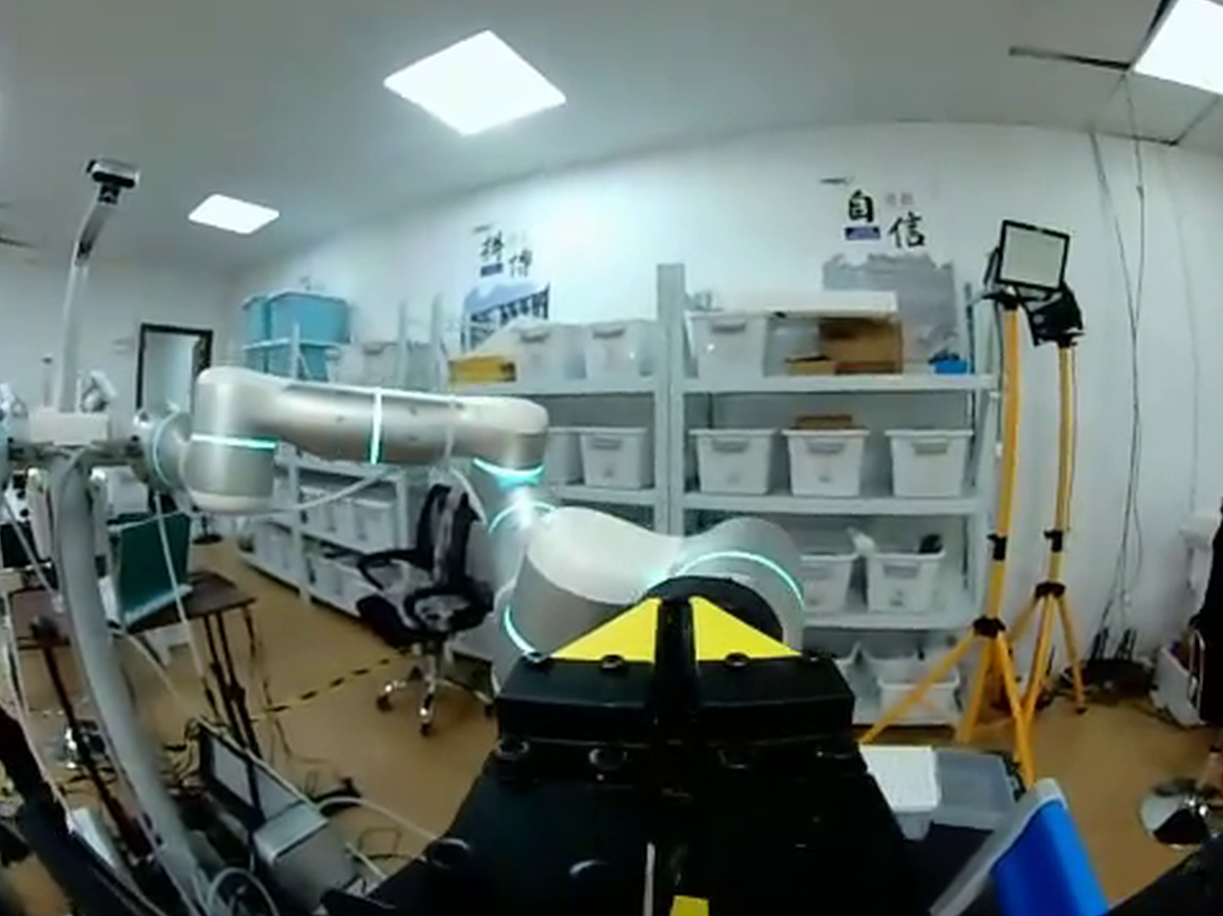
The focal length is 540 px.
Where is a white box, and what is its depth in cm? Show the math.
Location: (733, 456)
Opposite edges: (699, 460), (771, 460)
Size in pixels = 771 - 699 = 72 px
True size: about 25.1 cm
Depth = focal length * true size / size in pixels = 540 * 25.1 / 72 = 188.2 cm
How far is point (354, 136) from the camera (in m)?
2.161
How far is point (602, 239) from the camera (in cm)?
263.7
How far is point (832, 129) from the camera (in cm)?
226.5
